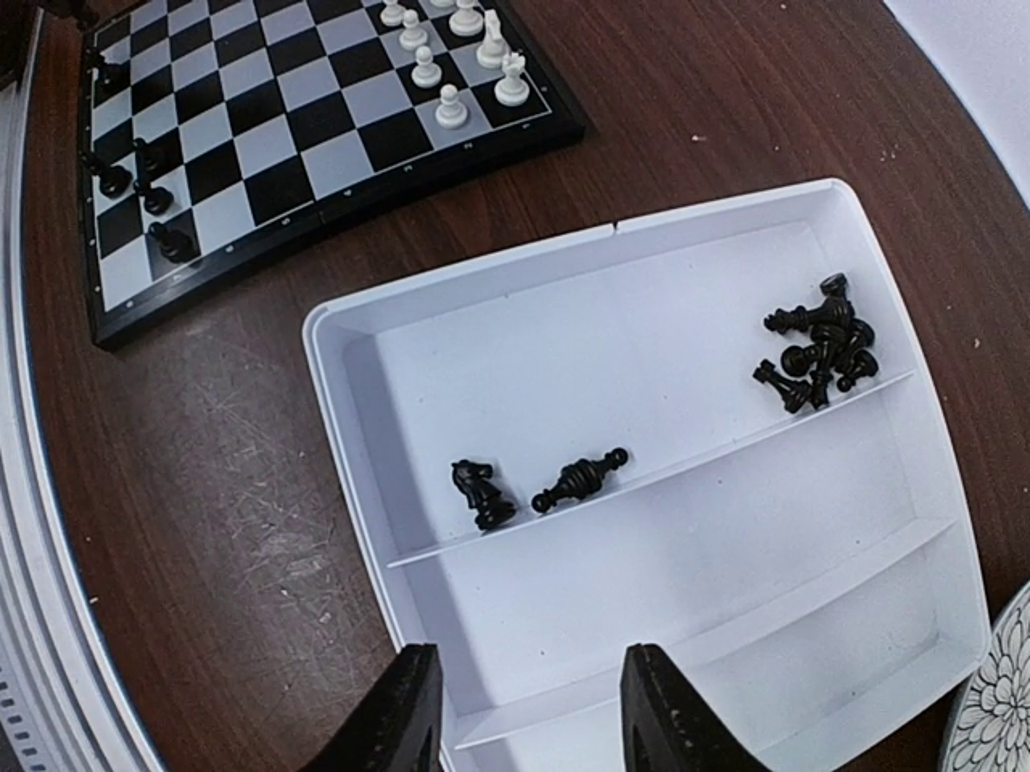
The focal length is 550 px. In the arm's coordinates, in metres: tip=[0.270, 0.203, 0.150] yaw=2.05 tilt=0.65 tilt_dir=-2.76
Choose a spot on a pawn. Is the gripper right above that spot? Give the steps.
Pawn: at (453, 113)
Going straight down, the gripper lands at: (509, 582)
Error right in the image: about -0.026 m
Error up in the image: about 0.219 m
Image right, in the arm's axes = (cos(yaw), sin(yaw)) = (cos(2.05), sin(2.05)) = (-0.461, 0.887)
Image up, in the arm's axes = (-sin(yaw), cos(yaw)) = (-0.887, -0.461)
Move = error right * image right + error up * image up = -0.026 * (-0.461, 0.887) + 0.219 * (-0.887, -0.461) = (-0.182, -0.124) m
Goal = tip + move = (0.270, 0.203) + (-0.182, -0.124) = (0.088, 0.079) m
Length of the move = sqrt((-0.182)^2 + (-0.124)^2) = 0.220 m
Lined up (within 0.02 m)? 0.220 >= 0.02, so no
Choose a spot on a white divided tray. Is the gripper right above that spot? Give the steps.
White divided tray: at (792, 554)
Going straight down, the gripper lands at: (509, 582)
Error right in the image: about 0.136 m
Error up in the image: about 0.003 m
Image right, in the arm's axes = (cos(yaw), sin(yaw)) = (cos(2.05), sin(2.05)) = (-0.461, 0.887)
Image up, in the arm's axes = (-sin(yaw), cos(yaw)) = (-0.887, -0.461)
Move = error right * image right + error up * image up = 0.136 * (-0.461, 0.887) + 0.003 * (-0.887, -0.461) = (-0.065, 0.119) m
Goal = tip + move = (0.270, 0.203) + (-0.065, 0.119) = (0.205, 0.322) m
Length of the move = sqrt((-0.065)^2 + 0.119^2) = 0.136 m
Lined up (within 0.02 m)? 0.136 >= 0.02, so no
